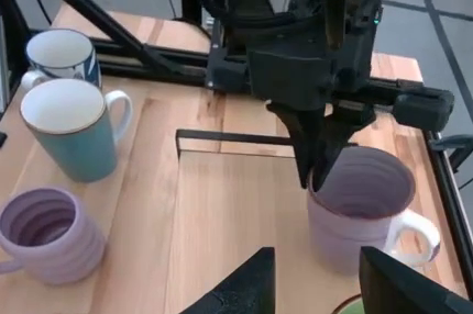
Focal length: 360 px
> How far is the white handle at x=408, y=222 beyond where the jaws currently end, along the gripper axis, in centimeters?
About 17.2 cm.
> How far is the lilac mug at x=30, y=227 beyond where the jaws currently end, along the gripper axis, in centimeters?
About 27.7 cm.
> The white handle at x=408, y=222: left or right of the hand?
Right.
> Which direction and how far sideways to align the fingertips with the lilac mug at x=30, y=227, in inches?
Left: 12.1 in.
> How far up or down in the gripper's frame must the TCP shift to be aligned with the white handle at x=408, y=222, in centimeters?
Down: 6.4 cm.
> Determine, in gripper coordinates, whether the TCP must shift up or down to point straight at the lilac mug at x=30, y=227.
Down.
